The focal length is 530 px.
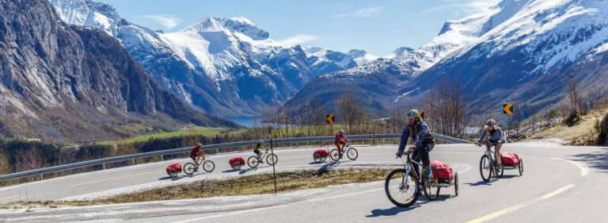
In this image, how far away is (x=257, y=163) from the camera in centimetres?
3431

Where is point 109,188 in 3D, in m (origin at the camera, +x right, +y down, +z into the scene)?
(-10.41, 4.11, 28.47)

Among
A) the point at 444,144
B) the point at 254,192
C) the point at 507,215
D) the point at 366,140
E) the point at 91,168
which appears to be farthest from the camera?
the point at 91,168

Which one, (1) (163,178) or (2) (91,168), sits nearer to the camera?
(1) (163,178)

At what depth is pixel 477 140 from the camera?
1723 cm

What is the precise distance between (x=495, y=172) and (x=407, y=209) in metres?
6.64

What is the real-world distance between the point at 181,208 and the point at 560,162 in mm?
17519

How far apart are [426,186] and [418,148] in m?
0.92

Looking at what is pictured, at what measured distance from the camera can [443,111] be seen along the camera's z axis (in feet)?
241

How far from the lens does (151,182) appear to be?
29672 mm

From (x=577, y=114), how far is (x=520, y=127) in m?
23.4

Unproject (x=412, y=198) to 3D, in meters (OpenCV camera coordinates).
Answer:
(2.43, 1.95, 11.88)

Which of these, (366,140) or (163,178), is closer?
(163,178)

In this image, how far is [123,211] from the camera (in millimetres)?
12484

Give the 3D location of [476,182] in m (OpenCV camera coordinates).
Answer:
(5.37, 2.20, 16.56)

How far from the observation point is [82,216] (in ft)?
39.7

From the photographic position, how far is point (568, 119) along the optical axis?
47219mm

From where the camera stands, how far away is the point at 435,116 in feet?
241

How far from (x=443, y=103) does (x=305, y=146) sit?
106 feet

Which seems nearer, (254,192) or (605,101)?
(254,192)

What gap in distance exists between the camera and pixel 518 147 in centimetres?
3525

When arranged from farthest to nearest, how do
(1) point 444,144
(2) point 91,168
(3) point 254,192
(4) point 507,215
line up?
(2) point 91,168
(1) point 444,144
(3) point 254,192
(4) point 507,215

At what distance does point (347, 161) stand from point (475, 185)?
59.7 ft
